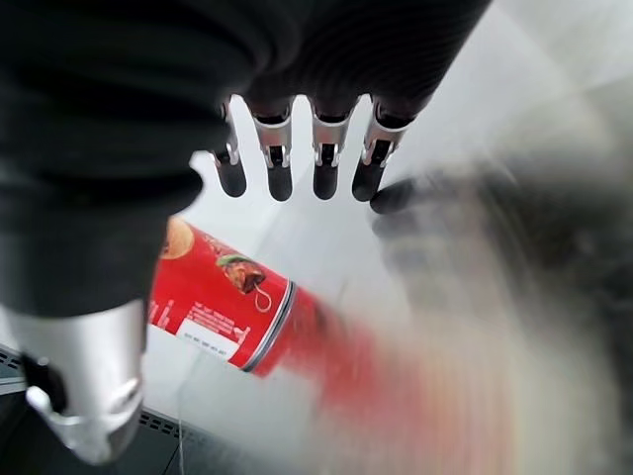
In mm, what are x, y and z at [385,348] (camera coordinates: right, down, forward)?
(36, 42, 136)

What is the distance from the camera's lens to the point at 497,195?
120 mm

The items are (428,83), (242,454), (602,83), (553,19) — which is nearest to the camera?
(428,83)

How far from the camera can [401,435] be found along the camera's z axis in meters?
0.113

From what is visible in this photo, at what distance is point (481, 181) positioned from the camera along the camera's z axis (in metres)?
0.130

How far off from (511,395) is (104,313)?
0.107 metres

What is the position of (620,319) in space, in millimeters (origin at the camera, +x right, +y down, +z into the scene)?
(79, 16, 76)

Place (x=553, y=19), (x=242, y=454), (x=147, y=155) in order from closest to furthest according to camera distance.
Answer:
(x=147, y=155), (x=553, y=19), (x=242, y=454)

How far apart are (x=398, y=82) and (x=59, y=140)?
0.234 feet

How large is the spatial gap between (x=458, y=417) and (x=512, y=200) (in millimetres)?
78

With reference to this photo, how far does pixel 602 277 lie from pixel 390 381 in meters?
0.078

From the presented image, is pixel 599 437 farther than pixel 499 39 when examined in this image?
No

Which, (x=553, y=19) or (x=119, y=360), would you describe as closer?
(x=119, y=360)

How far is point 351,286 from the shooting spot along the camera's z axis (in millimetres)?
176

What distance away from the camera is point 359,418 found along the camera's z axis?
133 millimetres

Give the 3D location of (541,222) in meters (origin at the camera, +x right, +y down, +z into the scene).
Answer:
(0.079, -0.010, 0.102)

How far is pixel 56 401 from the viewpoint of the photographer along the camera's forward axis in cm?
6.6

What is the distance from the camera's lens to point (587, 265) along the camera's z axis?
8.7cm

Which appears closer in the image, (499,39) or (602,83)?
(602,83)

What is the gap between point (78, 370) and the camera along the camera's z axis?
0.206 ft

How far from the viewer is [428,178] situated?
0.523 feet

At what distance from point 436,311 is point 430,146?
0.318ft

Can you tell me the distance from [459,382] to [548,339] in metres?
0.030
